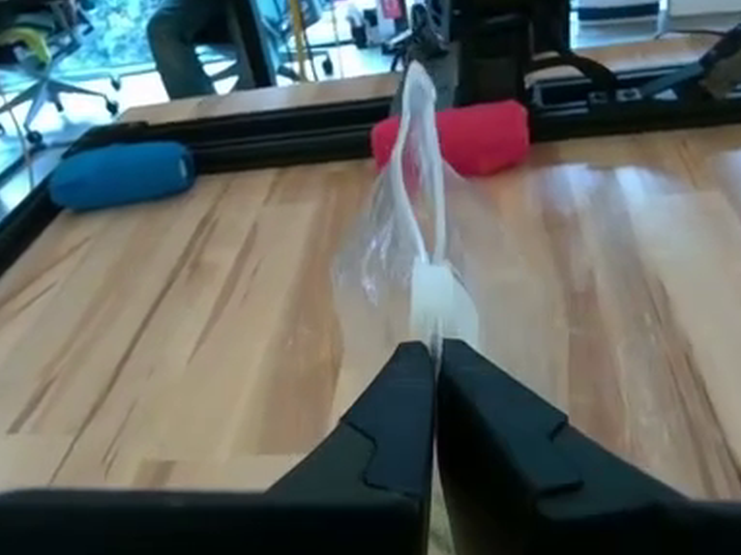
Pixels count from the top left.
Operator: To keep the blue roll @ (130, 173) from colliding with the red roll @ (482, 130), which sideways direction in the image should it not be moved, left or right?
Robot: right
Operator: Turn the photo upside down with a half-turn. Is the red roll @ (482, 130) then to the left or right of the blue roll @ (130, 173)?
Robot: left
